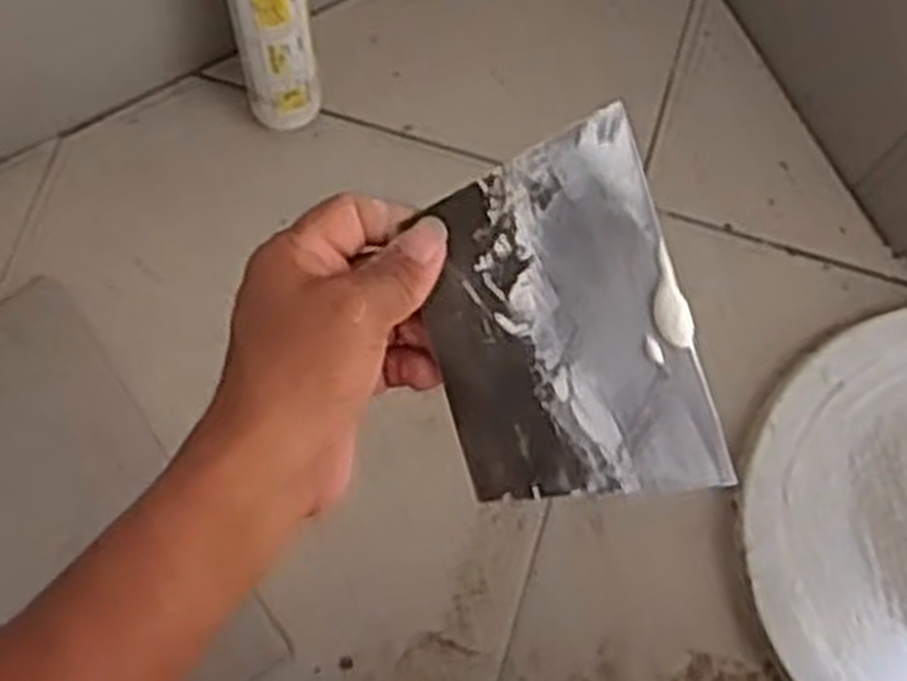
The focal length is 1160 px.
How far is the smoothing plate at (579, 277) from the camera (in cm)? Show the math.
Edges: (609, 103), (725, 487)
True span ≈ 15.8 cm
Span in pixels = √((725 - 609)² + (487 - 103)²) = 401 px
Distance = focal length · true span / span in pixels = 1160 · 15.8 / 401 = 45.7 cm
